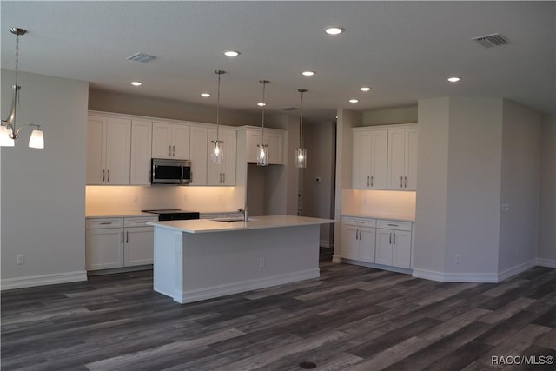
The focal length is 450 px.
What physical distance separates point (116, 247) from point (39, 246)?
1.06m

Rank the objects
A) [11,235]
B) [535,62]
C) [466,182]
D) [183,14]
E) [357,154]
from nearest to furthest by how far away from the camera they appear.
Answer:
[183,14] → [535,62] → [11,235] → [466,182] → [357,154]

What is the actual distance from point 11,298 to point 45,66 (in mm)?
2721

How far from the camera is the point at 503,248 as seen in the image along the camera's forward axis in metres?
6.79

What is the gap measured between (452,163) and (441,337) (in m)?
3.12

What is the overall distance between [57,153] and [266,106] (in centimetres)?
351

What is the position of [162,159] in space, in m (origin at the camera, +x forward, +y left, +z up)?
(7.27, 1.87, 0.42)

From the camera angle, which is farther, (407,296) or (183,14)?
(407,296)

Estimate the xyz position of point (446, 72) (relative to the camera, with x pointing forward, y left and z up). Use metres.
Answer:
(5.20, -1.95, 1.30)

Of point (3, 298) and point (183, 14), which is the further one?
point (3, 298)

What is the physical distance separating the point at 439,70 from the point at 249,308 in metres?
3.43

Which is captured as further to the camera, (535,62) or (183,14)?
(535,62)

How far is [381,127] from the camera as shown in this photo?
305 inches

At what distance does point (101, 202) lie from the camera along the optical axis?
23.0ft

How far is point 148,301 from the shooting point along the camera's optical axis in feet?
17.1

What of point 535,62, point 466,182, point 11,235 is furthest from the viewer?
point 466,182

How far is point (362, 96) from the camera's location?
6.84 m

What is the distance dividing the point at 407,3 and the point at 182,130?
4.98 metres

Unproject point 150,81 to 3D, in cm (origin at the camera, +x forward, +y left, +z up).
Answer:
(604, 170, 140)

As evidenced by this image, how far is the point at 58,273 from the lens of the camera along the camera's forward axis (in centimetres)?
594

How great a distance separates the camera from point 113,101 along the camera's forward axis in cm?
706

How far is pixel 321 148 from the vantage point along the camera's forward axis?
9789mm

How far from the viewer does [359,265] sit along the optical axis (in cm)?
773
